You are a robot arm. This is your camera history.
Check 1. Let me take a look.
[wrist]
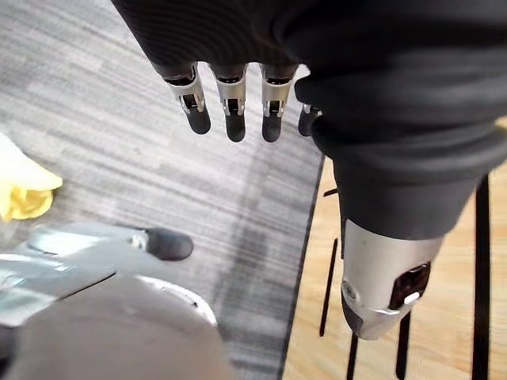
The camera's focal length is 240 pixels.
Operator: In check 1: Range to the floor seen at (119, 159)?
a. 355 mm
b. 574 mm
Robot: b
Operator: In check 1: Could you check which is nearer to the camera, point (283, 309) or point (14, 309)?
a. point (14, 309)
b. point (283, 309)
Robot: a
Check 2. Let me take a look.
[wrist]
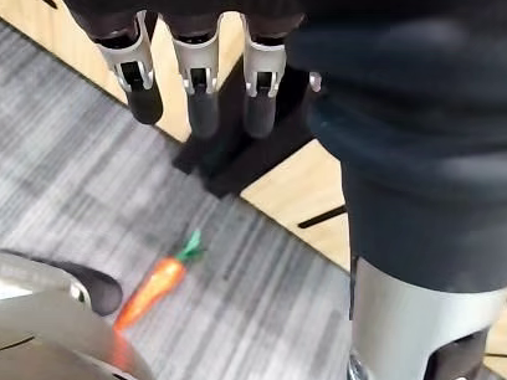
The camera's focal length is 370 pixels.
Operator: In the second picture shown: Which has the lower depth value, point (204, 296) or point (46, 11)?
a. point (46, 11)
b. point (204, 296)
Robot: a
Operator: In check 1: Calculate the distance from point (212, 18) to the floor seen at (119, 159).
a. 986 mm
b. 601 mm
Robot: b
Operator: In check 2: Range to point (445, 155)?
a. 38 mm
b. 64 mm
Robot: b
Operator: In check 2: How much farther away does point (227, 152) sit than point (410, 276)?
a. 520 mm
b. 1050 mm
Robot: a
